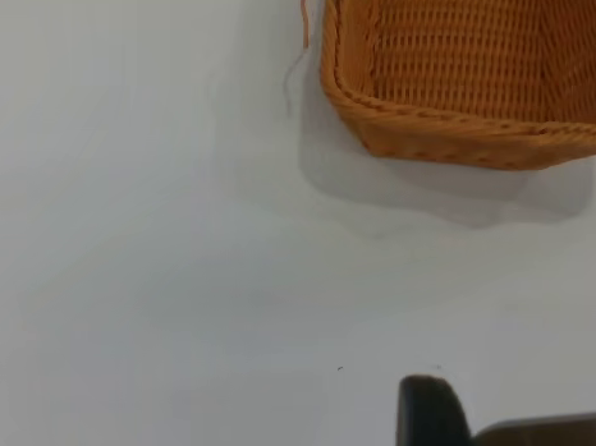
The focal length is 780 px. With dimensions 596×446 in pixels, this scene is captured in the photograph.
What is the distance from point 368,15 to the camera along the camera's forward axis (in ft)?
1.984

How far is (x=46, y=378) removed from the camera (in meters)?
0.485

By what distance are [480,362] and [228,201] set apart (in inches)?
7.87

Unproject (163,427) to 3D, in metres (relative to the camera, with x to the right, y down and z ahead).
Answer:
(-0.082, 0.125, 0.473)

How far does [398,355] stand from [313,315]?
0.060 m

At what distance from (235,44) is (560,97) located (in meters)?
0.244

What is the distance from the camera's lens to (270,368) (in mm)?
492

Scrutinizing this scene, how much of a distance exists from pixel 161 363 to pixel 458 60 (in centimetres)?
31.3

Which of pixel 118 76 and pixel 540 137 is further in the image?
pixel 118 76

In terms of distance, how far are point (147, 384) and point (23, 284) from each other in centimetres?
10.9

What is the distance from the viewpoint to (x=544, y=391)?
490mm

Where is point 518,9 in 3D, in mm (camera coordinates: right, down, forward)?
(171, -166, 621)

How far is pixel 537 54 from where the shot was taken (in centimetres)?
60.2

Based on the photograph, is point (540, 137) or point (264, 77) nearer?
point (540, 137)

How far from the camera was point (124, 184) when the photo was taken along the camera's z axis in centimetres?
55.0

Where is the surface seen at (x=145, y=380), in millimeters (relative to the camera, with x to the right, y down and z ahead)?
(-95, 99, 487)

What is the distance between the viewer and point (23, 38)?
0.605 metres

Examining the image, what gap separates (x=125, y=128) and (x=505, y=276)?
0.287m

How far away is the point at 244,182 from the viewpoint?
0.554 m

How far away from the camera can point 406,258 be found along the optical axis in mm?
529
